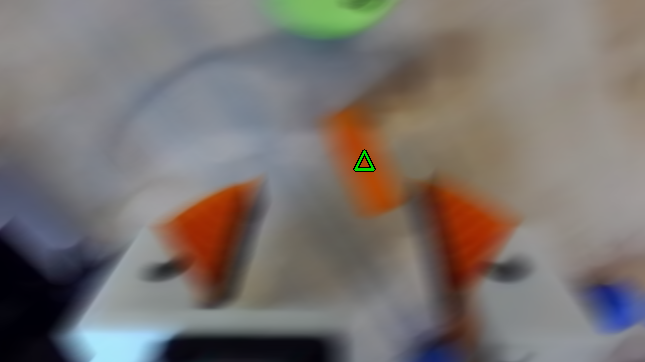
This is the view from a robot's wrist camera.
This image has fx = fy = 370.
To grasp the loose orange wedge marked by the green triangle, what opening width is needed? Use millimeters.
19
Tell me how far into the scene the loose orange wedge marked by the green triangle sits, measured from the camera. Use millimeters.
199
